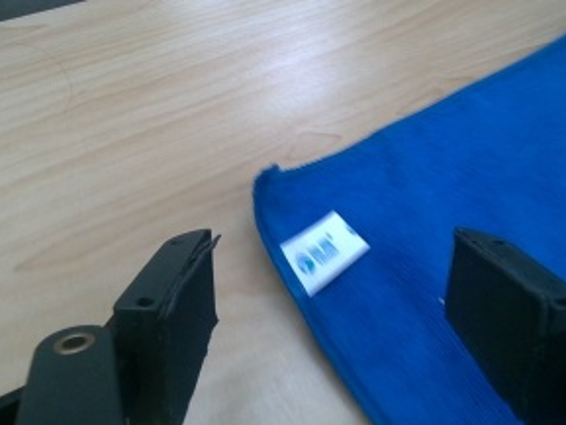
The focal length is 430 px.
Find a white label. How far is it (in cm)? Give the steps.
Pixel: (328, 247)
Edge pixels: (293, 272), (354, 231)
Apparent size = sqrt((354 - 293)**2 + (272 - 231)**2) = 73 px
Actual size ~ 3.1 cm
Depth = focal length * actual size / apparent size = 430 * 3.1 / 73 = 18.3 cm
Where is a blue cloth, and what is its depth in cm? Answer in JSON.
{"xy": [549, 161], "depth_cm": 21.0}
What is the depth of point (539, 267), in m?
0.082
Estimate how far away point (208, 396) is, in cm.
14.4
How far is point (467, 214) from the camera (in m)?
0.188
